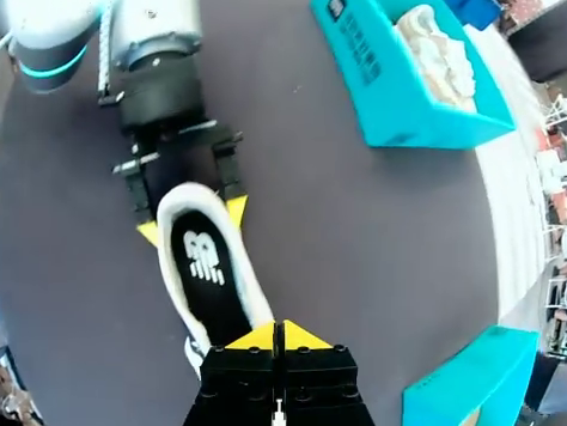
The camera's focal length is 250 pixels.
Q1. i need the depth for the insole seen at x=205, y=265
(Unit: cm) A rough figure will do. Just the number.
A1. 23

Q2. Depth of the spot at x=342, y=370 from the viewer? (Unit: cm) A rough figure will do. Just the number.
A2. 7

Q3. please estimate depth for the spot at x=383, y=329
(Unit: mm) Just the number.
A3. 320

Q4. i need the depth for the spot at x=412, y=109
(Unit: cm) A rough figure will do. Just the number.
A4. 26

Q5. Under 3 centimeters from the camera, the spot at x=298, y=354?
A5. Nope.

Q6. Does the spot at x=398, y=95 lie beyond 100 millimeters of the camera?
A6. Yep.

